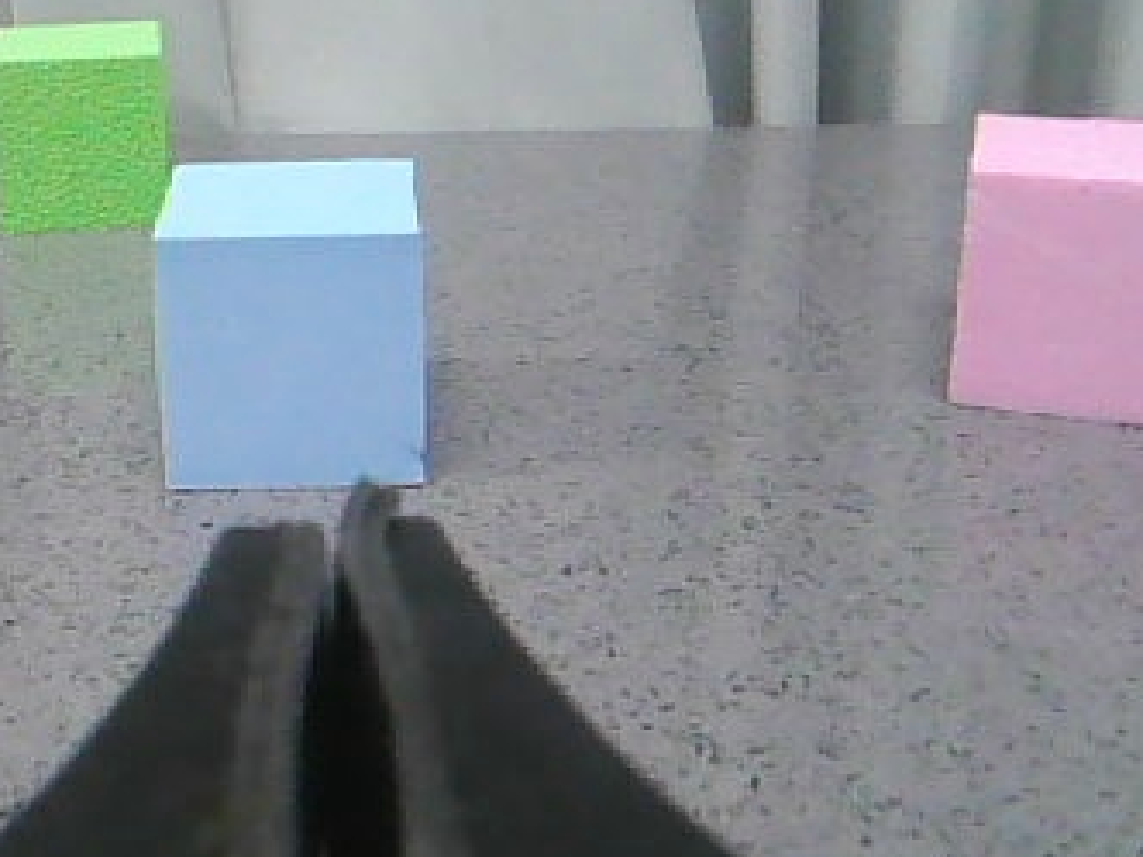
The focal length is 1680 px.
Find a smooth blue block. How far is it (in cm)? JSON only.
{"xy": [294, 321], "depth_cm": 37.3}
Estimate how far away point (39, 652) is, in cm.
32.3
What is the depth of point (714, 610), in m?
0.329
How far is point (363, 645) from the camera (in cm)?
10.2
